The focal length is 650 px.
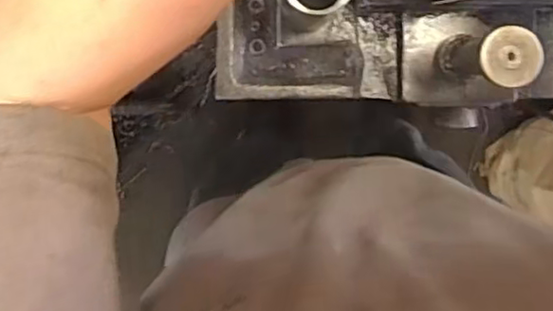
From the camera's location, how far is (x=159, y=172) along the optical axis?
1520mm

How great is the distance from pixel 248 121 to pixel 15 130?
1150 millimetres

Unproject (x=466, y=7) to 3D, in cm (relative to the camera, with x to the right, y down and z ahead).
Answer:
(15.5, -12.1, 50.8)

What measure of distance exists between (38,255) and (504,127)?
1339mm

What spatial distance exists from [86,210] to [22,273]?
0.034 meters

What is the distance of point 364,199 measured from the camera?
0.389 m

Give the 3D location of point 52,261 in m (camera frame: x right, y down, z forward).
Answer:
(-0.080, 0.037, 0.243)

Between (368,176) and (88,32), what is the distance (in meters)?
0.227

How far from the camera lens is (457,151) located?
4.707ft

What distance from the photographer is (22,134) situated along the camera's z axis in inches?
9.88

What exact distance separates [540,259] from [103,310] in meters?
0.186

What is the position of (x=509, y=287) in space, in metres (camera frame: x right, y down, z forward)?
(0.098, 0.054, 0.275)

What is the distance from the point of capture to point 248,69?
0.556 m

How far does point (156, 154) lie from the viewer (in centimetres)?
150.3

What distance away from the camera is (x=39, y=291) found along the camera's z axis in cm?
23.7

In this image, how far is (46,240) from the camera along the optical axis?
9.62 inches

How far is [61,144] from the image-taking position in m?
0.260

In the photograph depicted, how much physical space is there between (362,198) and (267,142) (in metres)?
1.026
